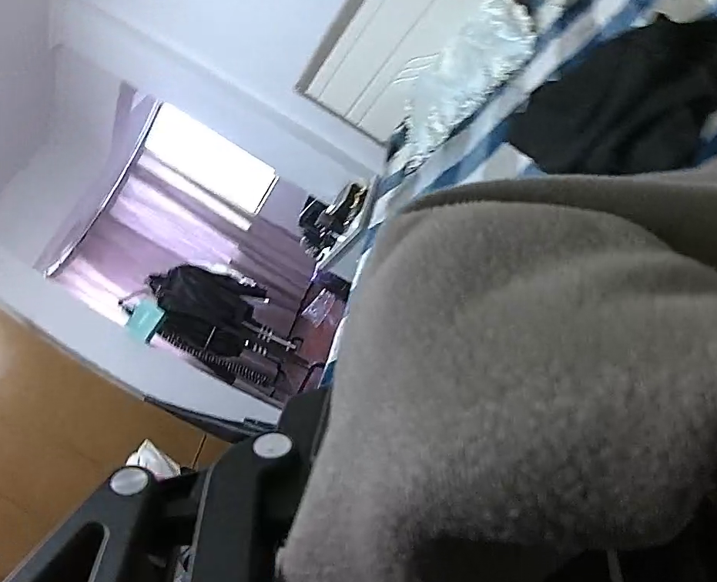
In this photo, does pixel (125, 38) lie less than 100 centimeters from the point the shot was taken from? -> No
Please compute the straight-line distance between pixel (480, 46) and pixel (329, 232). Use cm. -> 134 centimeters
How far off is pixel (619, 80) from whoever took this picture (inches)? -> 23 inches
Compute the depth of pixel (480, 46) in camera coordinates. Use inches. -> 58 inches
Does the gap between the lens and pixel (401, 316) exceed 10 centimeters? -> No
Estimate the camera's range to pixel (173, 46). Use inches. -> 86 inches
